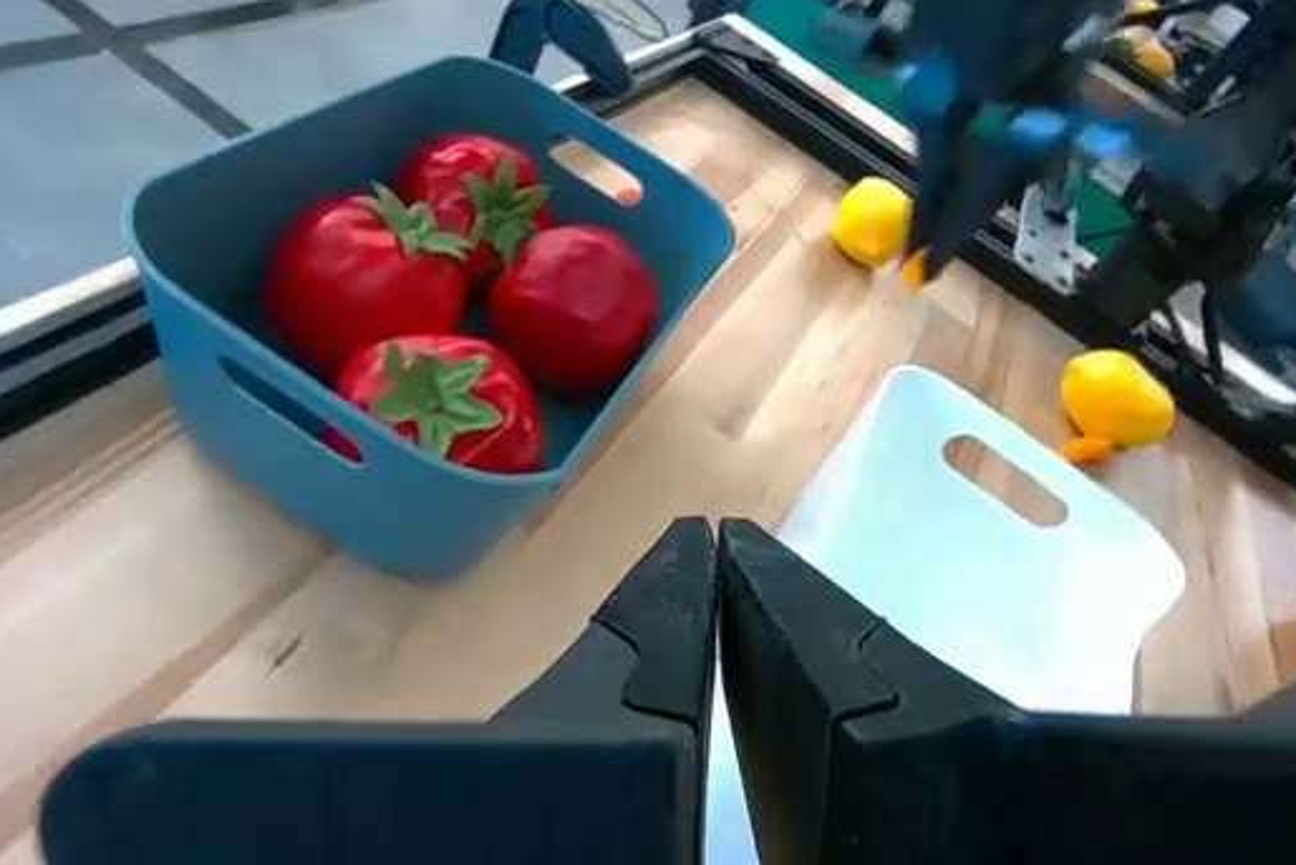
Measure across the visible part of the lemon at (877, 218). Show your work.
Physical size ≈ 5.3 cm
Edge pixels: (844, 252), (903, 193)
Apparent size = √((903 - 844)² + (252 - 193)²) = 83 px
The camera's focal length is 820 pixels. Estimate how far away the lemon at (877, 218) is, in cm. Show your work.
Depth = focal length · physical size / apparent size = 820 · 5.3 / 83 = 52.4 cm
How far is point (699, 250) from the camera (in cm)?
35.0
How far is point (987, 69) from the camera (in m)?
0.34
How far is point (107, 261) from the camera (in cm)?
140.6
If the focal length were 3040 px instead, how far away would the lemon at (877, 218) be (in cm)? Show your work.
Depth = focal length · physical size / apparent size = 3040 · 5.3 / 83 = 194.1 cm
